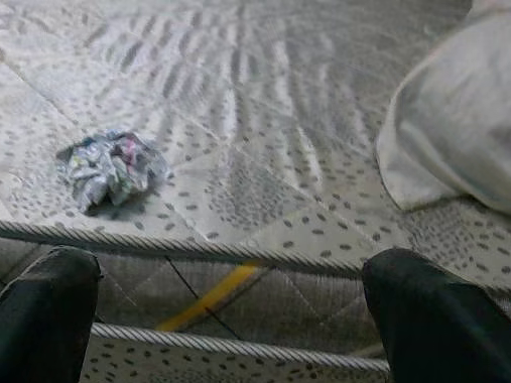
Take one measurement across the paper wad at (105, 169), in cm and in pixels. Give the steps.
Actual span ≈ 7.8 cm
Opposite edges: (71, 187), (154, 145)
Span in pixels = √((154 − 71)² + (187 − 145)²) = 93 px
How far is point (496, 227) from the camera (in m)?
0.328
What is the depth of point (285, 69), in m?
0.538
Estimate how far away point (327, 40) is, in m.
0.637
